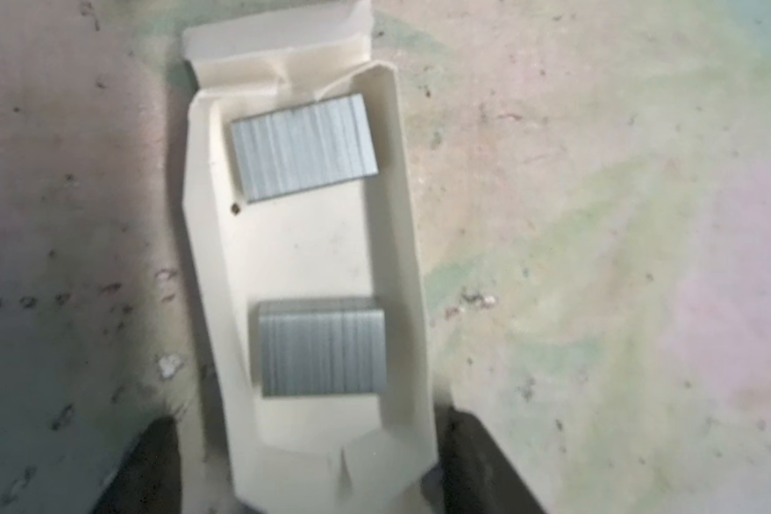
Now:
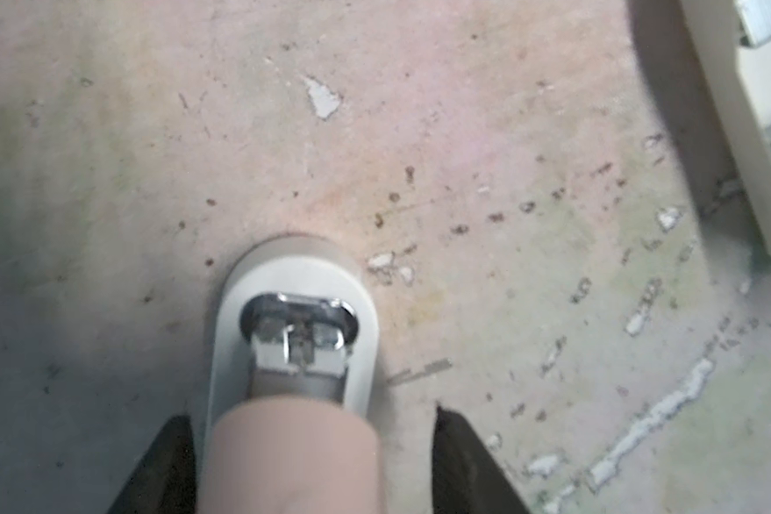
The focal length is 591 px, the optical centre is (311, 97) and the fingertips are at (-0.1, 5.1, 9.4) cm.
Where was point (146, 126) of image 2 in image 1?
out of view
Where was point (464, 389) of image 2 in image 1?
out of view
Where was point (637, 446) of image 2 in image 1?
out of view
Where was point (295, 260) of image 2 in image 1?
out of view
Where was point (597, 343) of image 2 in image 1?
[68, 488]
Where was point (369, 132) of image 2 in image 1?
out of view
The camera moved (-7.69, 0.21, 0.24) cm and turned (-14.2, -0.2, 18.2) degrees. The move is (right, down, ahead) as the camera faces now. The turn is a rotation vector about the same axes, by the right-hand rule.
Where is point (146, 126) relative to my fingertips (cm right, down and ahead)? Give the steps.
In image 1: out of view, so can't triangulate
Depth ≈ 9.8 cm
Right of the camera = (x - centre x) * depth / focal length = (146 - 311) * 9.8 / 591 = -2.7 cm
Down from the camera = (y - centre y) * depth / focal length = (126 - 97) * 9.8 / 591 = 0.5 cm
Offset = (right, down, depth) - fingertips = (-2.7, 0.5, 9.8) - (-0.1, 5.1, 9.4) = (-2.6, -4.6, 0.4) cm
Would the fingertips close on that exact spot? no
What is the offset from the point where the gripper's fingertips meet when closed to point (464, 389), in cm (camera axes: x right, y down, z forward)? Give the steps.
In image 1: out of view, so can't triangulate
Depth ≈ 11.1 cm
Right of the camera ≈ 2.9 cm
Down from the camera ≈ 5.1 cm
Offset = (right, down, depth) - fingertips = (2.9, 5.1, 11.1) - (-0.1, 5.1, 9.4) = (3.0, 0.0, 1.7) cm
Would the fingertips close on that exact spot? maybe
